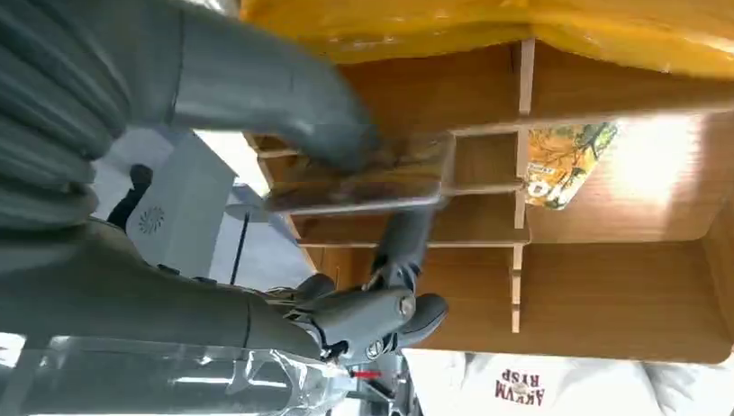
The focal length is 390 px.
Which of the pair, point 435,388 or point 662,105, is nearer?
point 662,105

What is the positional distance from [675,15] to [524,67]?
0.115 feet

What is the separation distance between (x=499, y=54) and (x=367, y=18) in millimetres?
48

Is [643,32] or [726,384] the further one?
[726,384]

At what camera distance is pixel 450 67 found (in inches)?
5.45

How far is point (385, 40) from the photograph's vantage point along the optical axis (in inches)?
4.77

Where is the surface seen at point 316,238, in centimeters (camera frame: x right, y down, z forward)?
(-2.4, 1.4, 18.6)

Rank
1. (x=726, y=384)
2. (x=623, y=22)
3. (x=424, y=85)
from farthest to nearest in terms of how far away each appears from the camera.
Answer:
(x=726, y=384)
(x=424, y=85)
(x=623, y=22)

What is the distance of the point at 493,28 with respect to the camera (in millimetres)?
109

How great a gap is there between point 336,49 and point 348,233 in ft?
0.281

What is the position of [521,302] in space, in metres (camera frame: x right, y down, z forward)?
(0.087, 0.053, 0.218)

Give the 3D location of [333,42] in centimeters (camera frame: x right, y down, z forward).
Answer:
(-1.1, -5.4, 12.7)

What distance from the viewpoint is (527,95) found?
115mm

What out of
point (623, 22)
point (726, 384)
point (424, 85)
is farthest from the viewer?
point (726, 384)

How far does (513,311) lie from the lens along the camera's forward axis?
0.187m

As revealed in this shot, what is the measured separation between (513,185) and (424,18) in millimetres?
62

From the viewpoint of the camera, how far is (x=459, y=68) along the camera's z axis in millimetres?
137

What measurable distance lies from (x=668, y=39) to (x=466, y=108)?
0.174ft

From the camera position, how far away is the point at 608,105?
112 millimetres

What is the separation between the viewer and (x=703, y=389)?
730 millimetres

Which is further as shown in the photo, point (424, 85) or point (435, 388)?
point (435, 388)

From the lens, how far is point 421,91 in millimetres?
137
